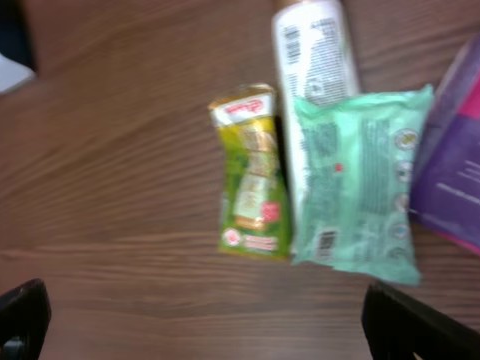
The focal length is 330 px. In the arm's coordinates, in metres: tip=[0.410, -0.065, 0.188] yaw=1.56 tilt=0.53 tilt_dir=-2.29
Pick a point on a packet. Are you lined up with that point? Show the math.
Packet: at (361, 133)
Going straight down, the gripper lands at: (293, 206)
Offset right in the image ~ 0.043 m
Offset up in the image ~ 0.053 m
Image right, in the arm's axes = (cos(yaw), sin(yaw)) = (cos(1.56), sin(1.56)) = (0.011, 1.000)
Image up, in the arm's axes = (-sin(yaw), cos(yaw)) = (-1.000, 0.011)
Move = offset right * image right + offset up * image up = 0.043 * (0.011, 1.000) + 0.053 * (-1.000, 0.011) = (-0.053, 0.044) m
New position = tip + move = (0.410, -0.065) + (-0.053, 0.044) = (0.357, -0.021) m
Distance to move = sqrt((-0.053)**2 + 0.044**2) = 0.069 m
Lined up (within 0.02 m)? 0.069 >= 0.02, so no
